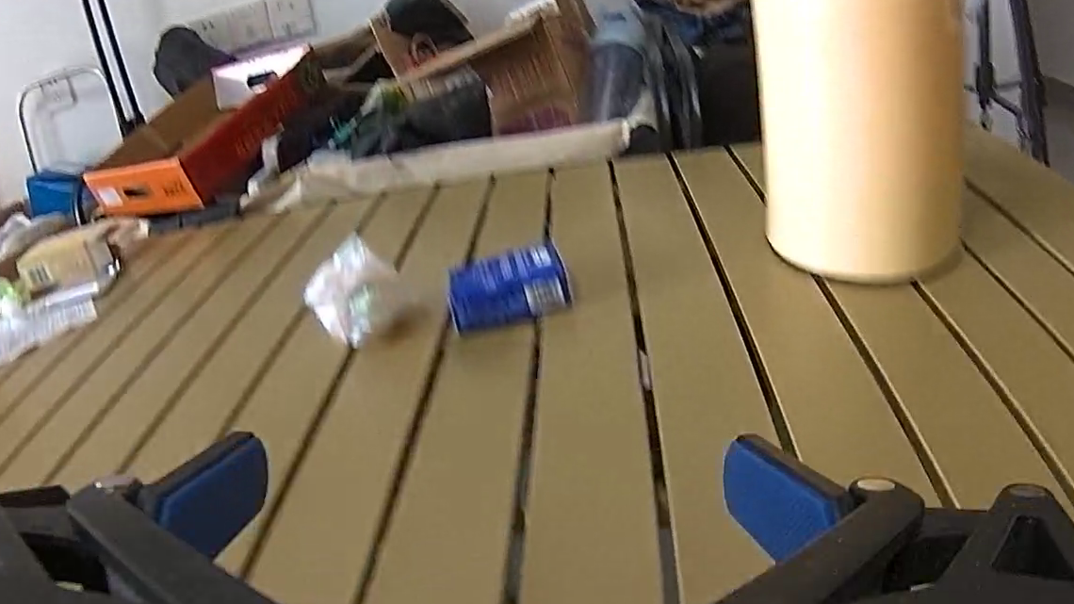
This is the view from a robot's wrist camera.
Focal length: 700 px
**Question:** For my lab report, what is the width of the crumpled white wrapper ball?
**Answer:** About 59 millimeters.

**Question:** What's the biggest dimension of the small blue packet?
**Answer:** About 77 millimeters.

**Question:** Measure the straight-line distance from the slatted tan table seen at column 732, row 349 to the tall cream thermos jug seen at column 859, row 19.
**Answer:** About 198 millimeters.

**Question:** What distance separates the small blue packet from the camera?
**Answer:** About 433 millimeters.

